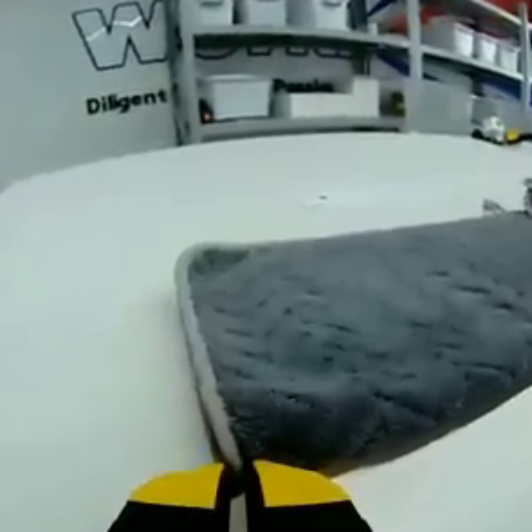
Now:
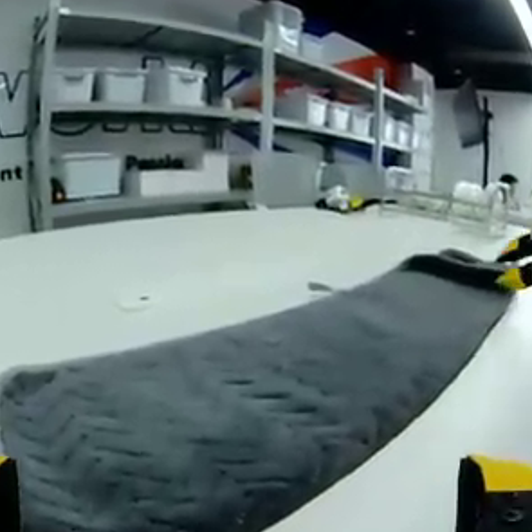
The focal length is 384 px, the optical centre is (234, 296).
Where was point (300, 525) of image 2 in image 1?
[506, 419]
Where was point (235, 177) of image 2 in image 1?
[385, 103]
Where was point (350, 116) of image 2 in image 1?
[498, 49]
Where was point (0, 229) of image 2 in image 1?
[147, 150]
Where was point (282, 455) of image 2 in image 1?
[491, 344]
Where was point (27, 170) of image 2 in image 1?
[172, 93]
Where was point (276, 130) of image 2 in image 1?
[425, 58]
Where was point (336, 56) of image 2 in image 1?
out of view
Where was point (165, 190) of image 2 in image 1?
[315, 112]
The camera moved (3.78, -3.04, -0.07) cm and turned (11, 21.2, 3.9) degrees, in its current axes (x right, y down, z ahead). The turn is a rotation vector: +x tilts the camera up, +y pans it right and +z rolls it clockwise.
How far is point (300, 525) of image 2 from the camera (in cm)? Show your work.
Match in image 1: (506, 419)
Lens distortion: too large to triangulate
Estimated depth: about 14.7 cm
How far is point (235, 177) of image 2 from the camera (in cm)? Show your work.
Match in image 1: (385, 103)
Lens distortion: too large to triangulate
Estimated depth: about 285.2 cm
